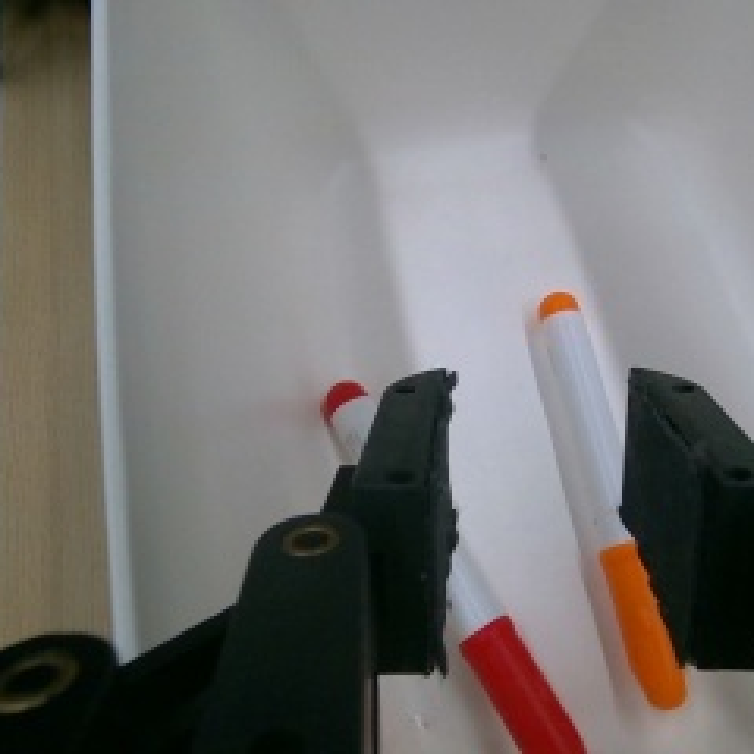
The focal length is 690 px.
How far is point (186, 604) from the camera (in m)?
0.07
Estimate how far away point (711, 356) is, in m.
0.25
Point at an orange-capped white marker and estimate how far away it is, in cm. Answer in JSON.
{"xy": [585, 457], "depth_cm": 22.2}
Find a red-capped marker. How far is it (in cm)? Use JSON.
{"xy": [510, 667], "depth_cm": 19.9}
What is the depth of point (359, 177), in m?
0.27
